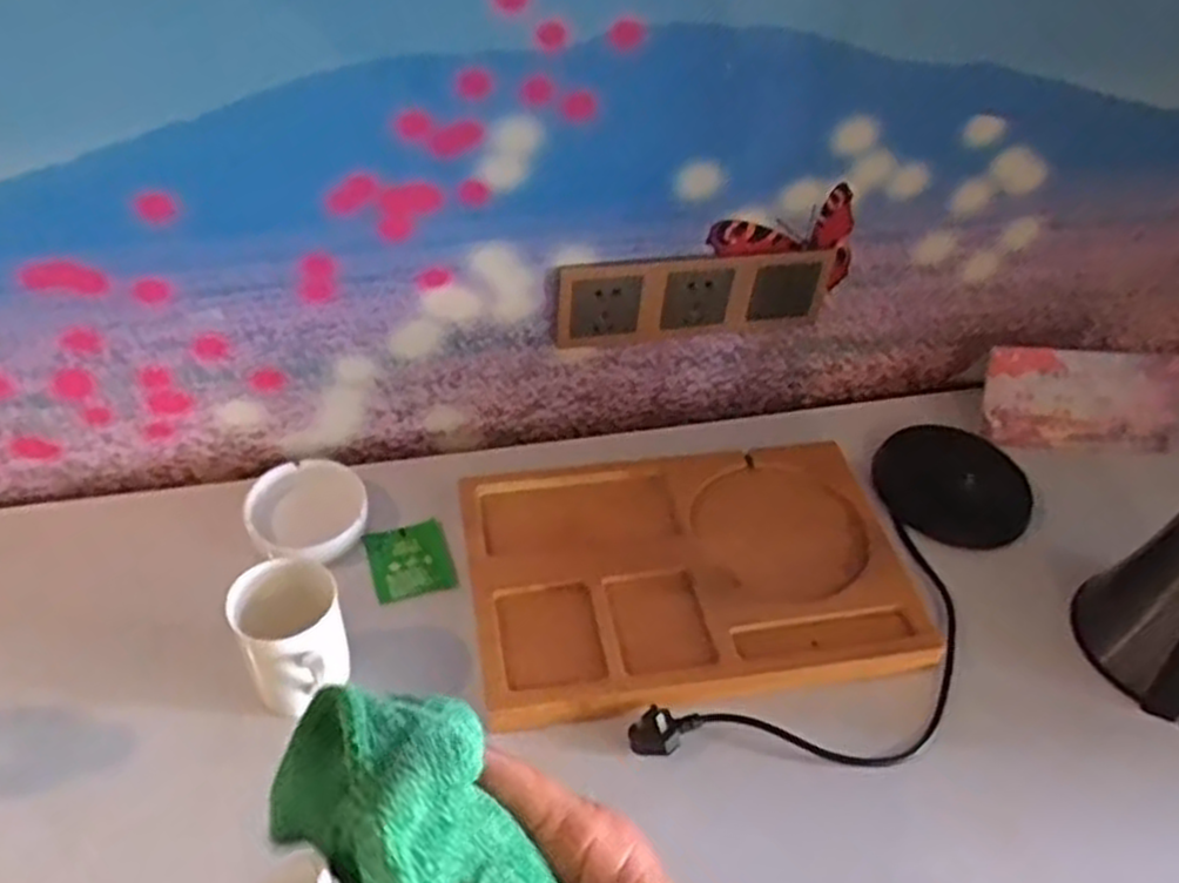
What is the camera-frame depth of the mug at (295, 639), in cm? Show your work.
Opposite edges: (290, 558), (290, 718)
Actual size across the view ~ 10.7 cm
Size in the image = 718 - 558 = 160 px
Focal length ~ 930 px
Distance from the camera = focal length * actual size / size in the image = 930 * 10.7 / 160 = 62.2 cm
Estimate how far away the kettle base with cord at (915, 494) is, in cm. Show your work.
Opposite edges: (959, 428), (663, 756)
Actual size across the view ~ 32.9 cm
Size in the image = sqrt((959 - 663)**2 + (756 - 428)**2) = 442 px
Distance from the camera = focal length * actual size / size in the image = 930 * 32.9 / 442 = 69.2 cm
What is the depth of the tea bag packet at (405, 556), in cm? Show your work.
Opposite edges: (370, 571), (449, 551)
Actual size across the view ~ 6.8 cm
Size in the image = sqrt((449 - 370)**2 + (571 - 551)**2) = 81 px
Distance from the camera = focal length * actual size / size in the image = 930 * 6.8 / 81 = 78.1 cm
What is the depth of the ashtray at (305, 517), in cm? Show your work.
Opposite edges: (242, 509), (368, 509)
Actual size across the view ~ 10.3 cm
Size in the image = 368 - 242 = 126 px
Distance from the camera = focal length * actual size / size in the image = 930 * 10.3 / 126 = 76.0 cm
